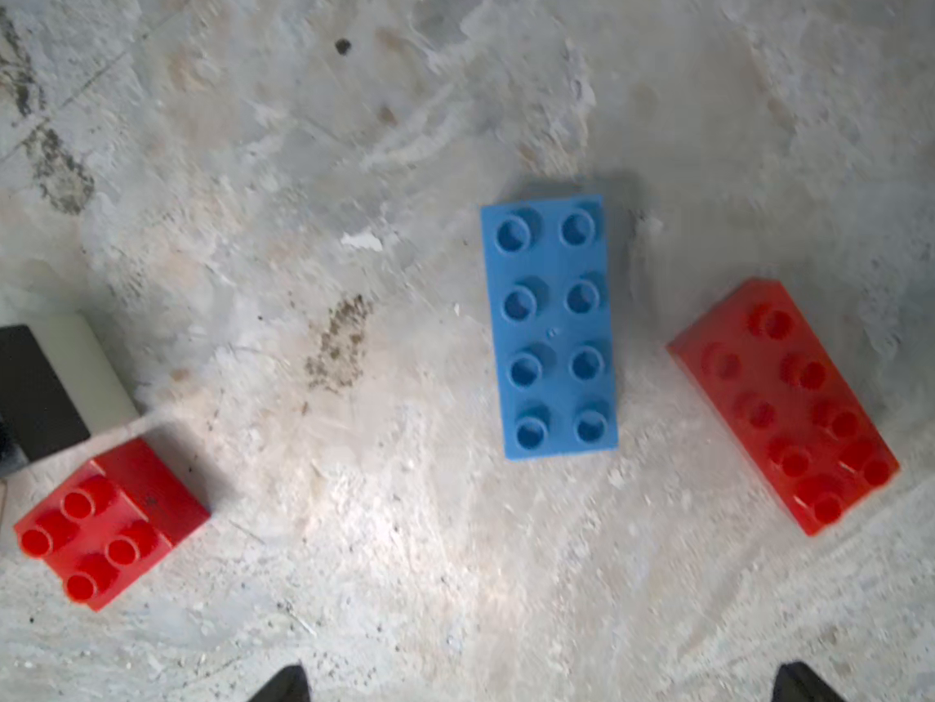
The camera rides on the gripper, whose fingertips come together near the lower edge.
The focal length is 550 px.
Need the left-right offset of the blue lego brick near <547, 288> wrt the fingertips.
Estimate: 0.1 inches to the right.
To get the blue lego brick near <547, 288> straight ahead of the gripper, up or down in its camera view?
Shift up, then it points at the blue lego brick near <547, 288>.
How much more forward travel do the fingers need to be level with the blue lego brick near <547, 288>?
The blue lego brick near <547, 288>: 2.9 inches.
